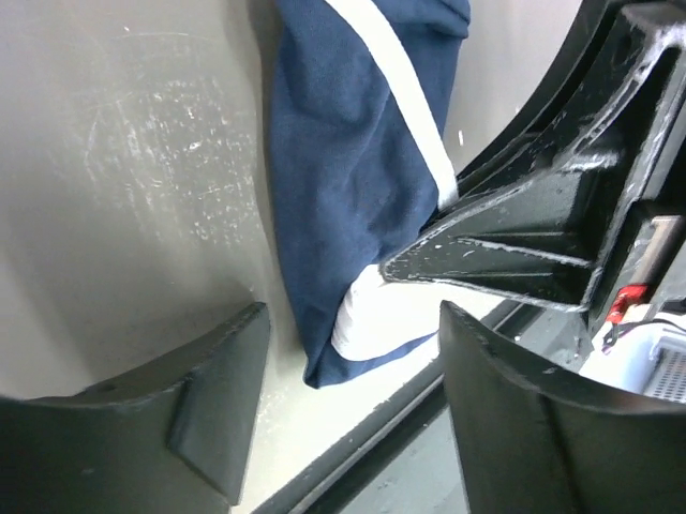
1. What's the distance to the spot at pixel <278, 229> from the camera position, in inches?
~5.8 inches.
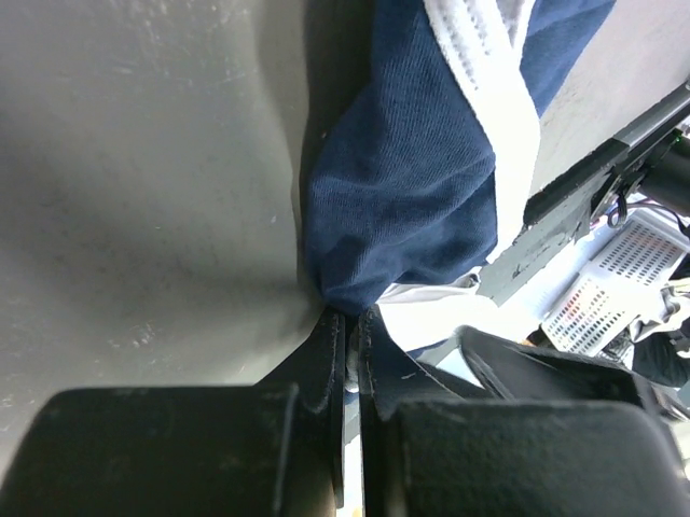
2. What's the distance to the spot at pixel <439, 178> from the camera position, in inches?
~3.7 inches.
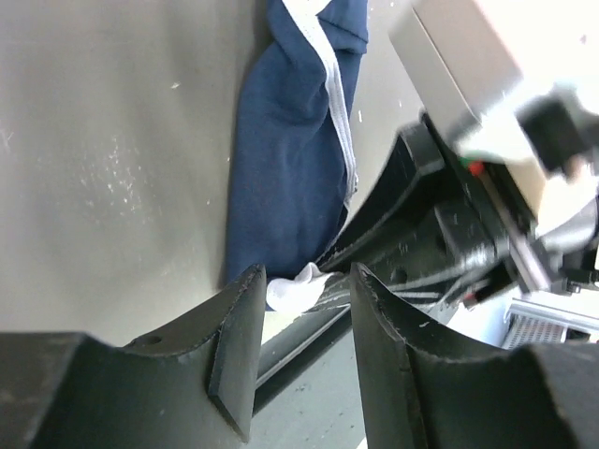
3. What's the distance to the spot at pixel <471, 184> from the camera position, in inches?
~4.9 inches.
